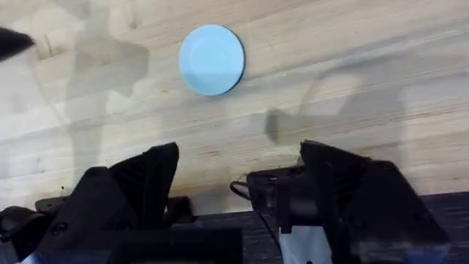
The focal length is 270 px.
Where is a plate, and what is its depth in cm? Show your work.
Location: (211, 59)
Edge pixels: (211, 24), (211, 95)
Apparent size = 95 − 24 = 71 px
True size ≈ 11.5 cm
Depth = focal length × true size ÷ apparent size = 270 × 11.5 ÷ 71 = 43.7 cm
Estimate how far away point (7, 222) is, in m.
0.43
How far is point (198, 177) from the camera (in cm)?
48.8
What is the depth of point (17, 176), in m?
0.61
